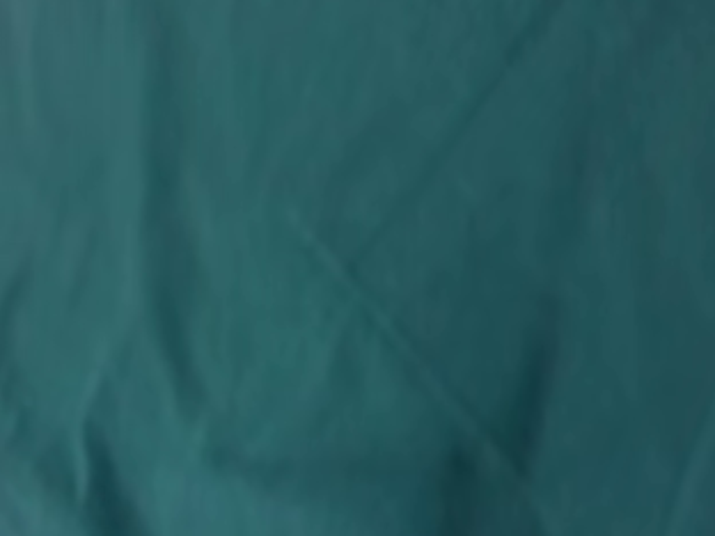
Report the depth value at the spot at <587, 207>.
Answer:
254 mm
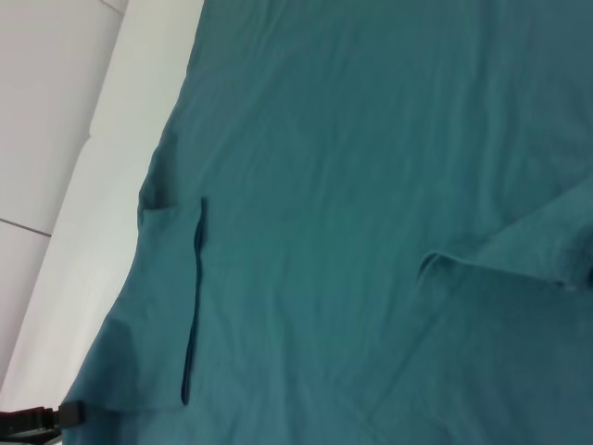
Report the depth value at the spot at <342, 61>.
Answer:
435 mm
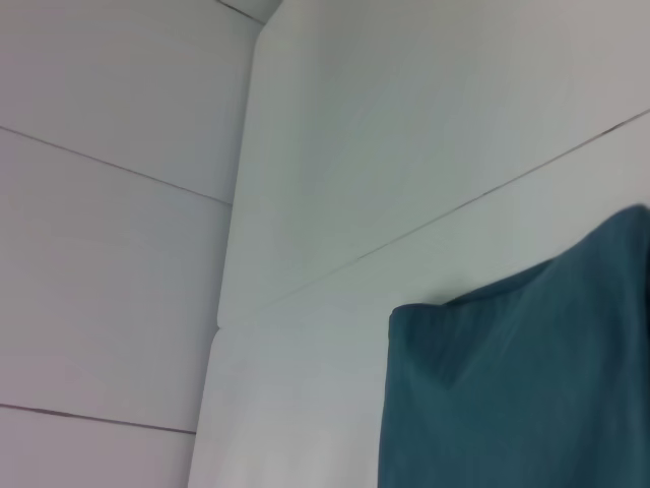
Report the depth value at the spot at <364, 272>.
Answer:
622 mm
